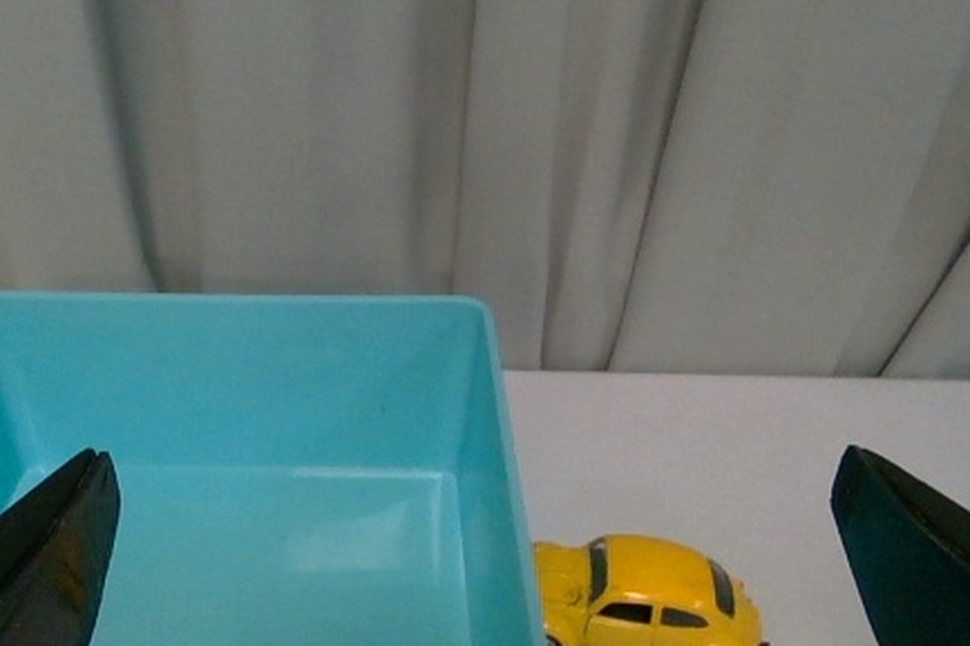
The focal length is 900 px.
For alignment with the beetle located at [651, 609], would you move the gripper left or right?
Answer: right
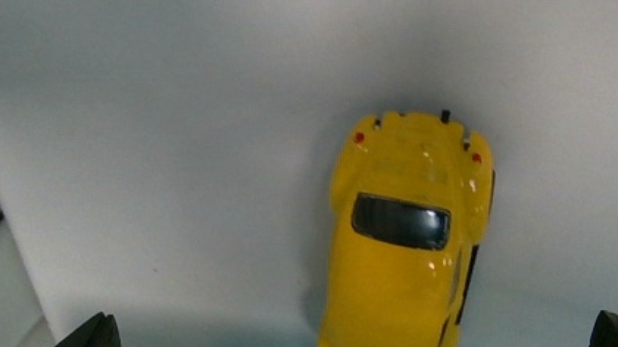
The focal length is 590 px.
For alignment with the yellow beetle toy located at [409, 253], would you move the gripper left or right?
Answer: right
